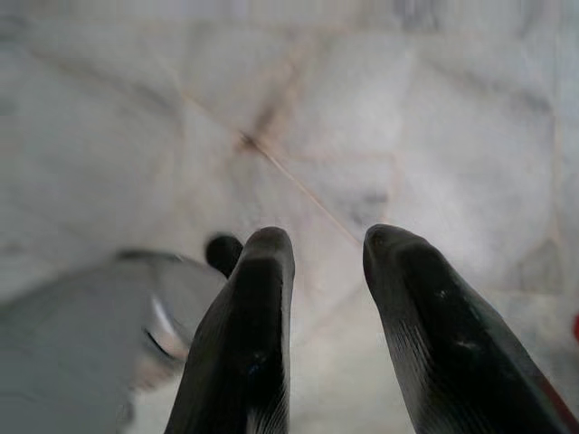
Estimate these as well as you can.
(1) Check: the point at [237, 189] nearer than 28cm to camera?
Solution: no
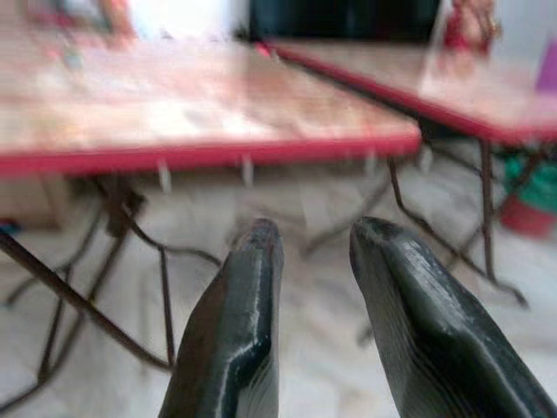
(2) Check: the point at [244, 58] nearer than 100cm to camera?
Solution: yes
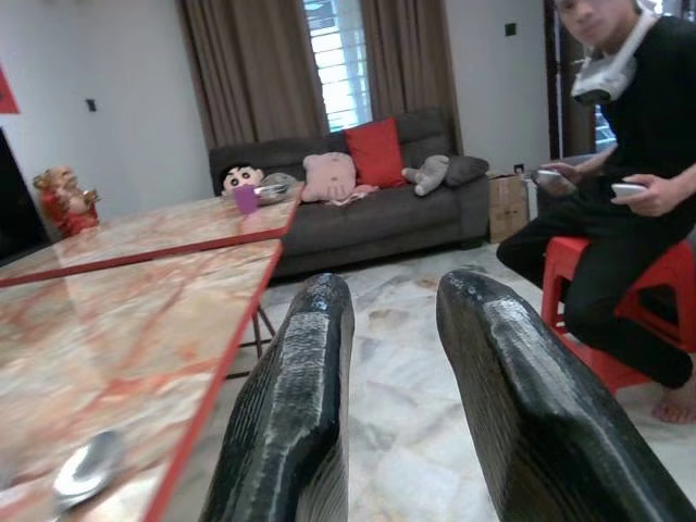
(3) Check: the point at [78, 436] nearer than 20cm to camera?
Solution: no
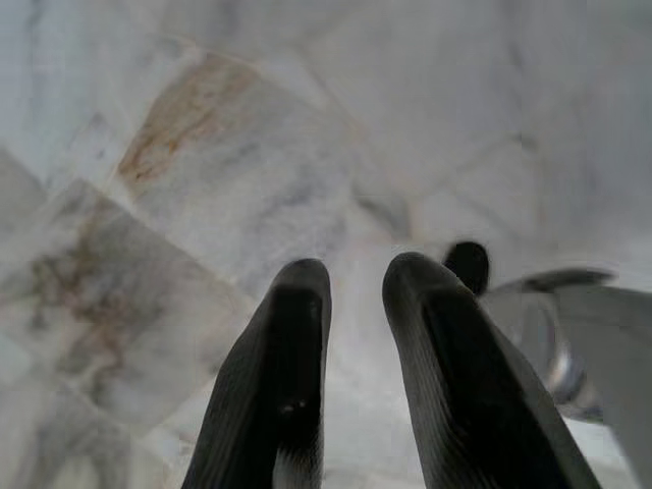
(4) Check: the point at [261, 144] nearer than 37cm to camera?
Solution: no
